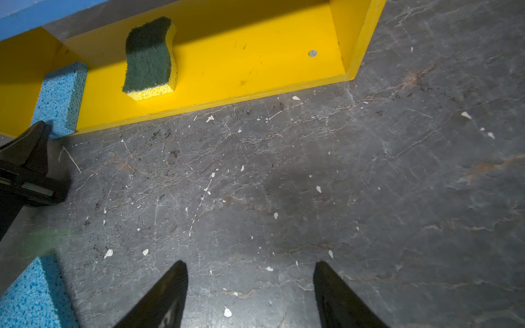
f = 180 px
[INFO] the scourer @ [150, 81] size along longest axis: 4.4 inches
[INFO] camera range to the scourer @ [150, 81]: 9.5 inches
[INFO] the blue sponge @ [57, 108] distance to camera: 11.2 inches
